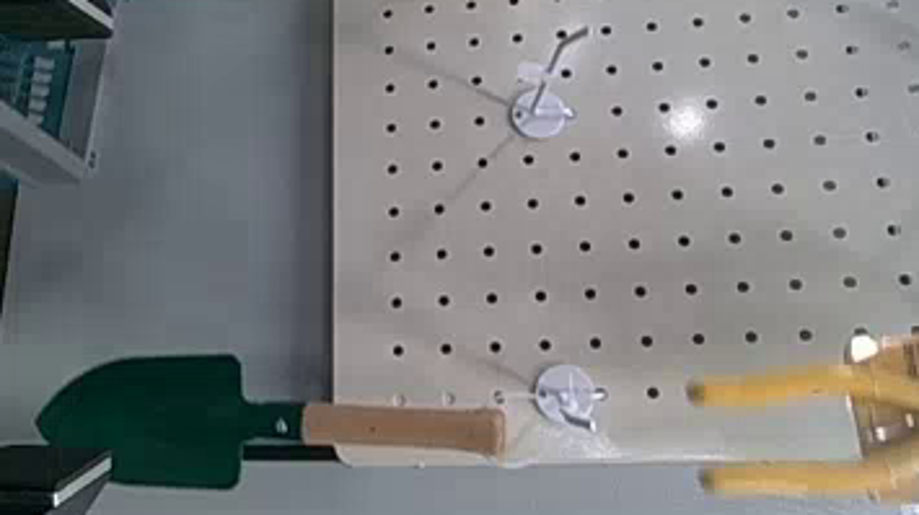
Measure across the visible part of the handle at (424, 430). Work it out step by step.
Real size: about 8.7 cm
Endpoints: (303, 427), (502, 433)
Apparent size = sqrt((502 - 303)^2 + (433 - 427)^2) = 199 px
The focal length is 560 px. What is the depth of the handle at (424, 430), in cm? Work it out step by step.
Depth = focal length * real size / apparent size = 560 * 8.7 / 199 = 24.5 cm
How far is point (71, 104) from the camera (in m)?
0.296
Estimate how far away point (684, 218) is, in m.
0.337
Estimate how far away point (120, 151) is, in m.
0.428
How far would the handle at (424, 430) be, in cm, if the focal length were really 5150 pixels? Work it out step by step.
Depth = focal length * real size / apparent size = 5150 * 8.7 / 199 = 225.2 cm
